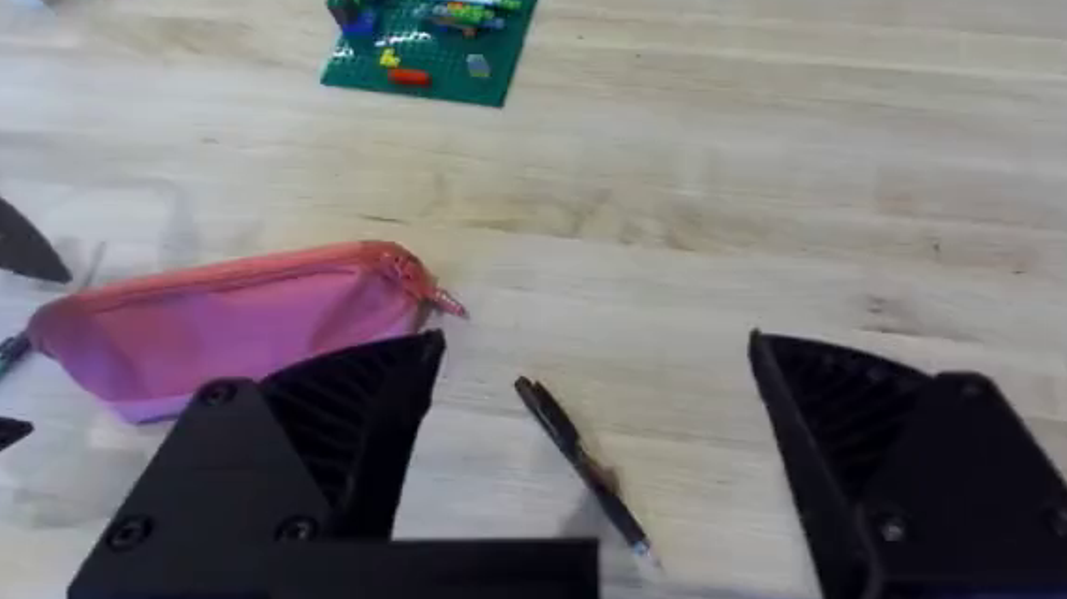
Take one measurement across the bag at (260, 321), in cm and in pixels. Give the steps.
True size ~ 22.8 cm
Edges: (66, 368), (433, 280)
Size in the image = sqrt((433 - 66)**2 + (368 - 280)**2) = 377 px
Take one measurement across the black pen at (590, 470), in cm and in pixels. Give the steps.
True size ~ 13.9 cm
Edges: (521, 376), (654, 557)
Size in the image = sqrt((654 - 521)**2 + (557 - 376)**2) = 225 px
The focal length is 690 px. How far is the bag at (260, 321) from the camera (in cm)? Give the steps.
Distance = focal length * true size / size in the image = 690 * 22.8 / 377 = 41.7 cm
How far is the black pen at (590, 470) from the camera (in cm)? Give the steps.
Distance = focal length * true size / size in the image = 690 * 13.9 / 225 = 42.6 cm
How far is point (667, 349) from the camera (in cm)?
46.2
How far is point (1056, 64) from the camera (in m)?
0.538
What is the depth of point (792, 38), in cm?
56.6
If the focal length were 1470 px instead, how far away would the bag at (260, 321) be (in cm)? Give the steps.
Distance = focal length * true size / size in the image = 1470 * 22.8 / 377 = 88.9 cm
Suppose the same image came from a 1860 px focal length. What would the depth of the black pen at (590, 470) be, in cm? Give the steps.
Distance = focal length * true size / size in the image = 1860 * 13.9 / 225 = 114.9 cm
